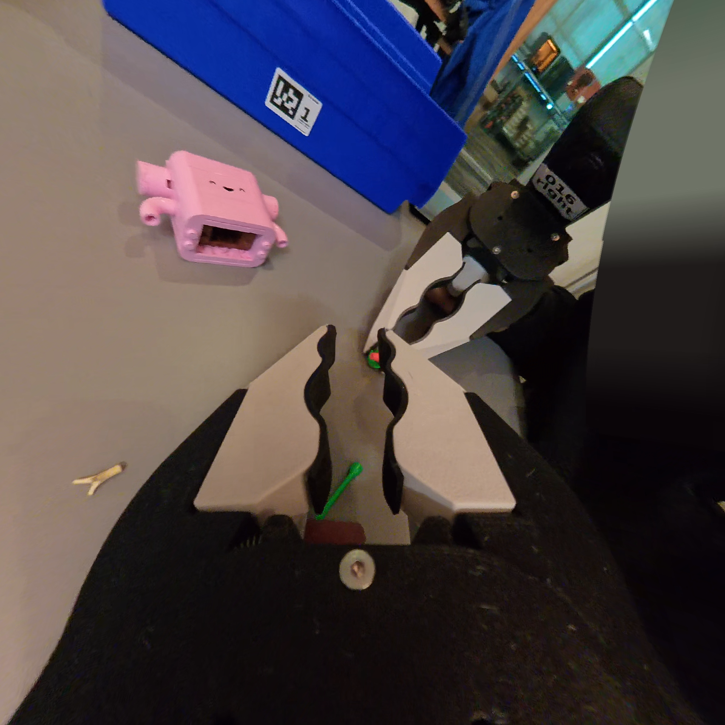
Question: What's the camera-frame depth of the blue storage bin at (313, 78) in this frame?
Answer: The distance between the lens and the blue storage bin at (313, 78) is 23.9 centimetres.

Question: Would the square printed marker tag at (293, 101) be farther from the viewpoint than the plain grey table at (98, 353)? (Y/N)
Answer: Y

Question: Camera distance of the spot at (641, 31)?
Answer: The spot at (641, 31) sits 373.7 centimetres from the camera.

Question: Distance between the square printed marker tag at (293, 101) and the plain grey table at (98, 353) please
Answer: From the square printed marker tag at (293, 101) to the plain grey table at (98, 353) it is 25.5 centimetres.

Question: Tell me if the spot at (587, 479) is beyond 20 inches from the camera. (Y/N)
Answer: N

